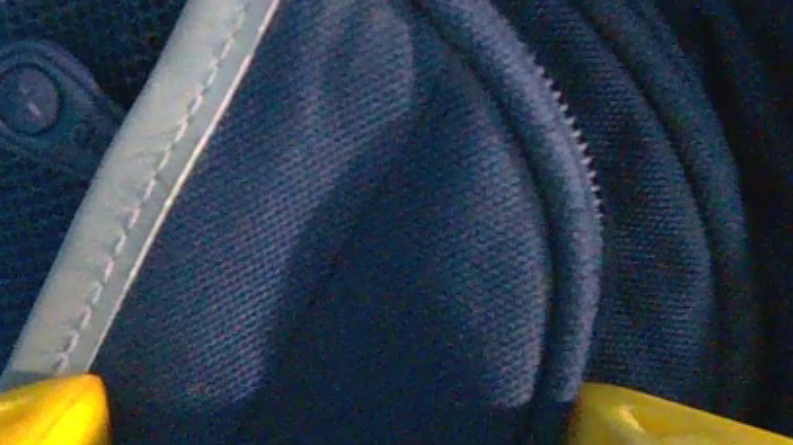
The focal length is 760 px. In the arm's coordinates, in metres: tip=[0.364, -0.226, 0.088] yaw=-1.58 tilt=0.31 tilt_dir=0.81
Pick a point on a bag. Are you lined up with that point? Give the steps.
Bag: at (495, 41)
Going straight down, the gripper lands at: (328, 422)
Gap right in the image ≈ 0.018 m
Gap up in the image ≈ 0.047 m
Image right, in the arm's axes = (cos(yaw), sin(yaw)) = (cos(-1.58), sin(-1.58)) = (-0.009, -1.000)
Image up, in the arm's axes = (-sin(yaw), cos(yaw)) = (1.000, -0.009)
Move = gap right × image right + gap up × image up = 0.018 × (-0.009, -1.000) + 0.047 × (1.000, -0.009) = (0.047, -0.018) m
Target = tip + move = (0.364, -0.226) + (0.047, -0.018) = (0.411, -0.244) m
Distance to move = √(0.047² + (-0.018)²) = 0.050 m
Lined up (within 0.02 m)? 0.050 ≥ 0.02, so no
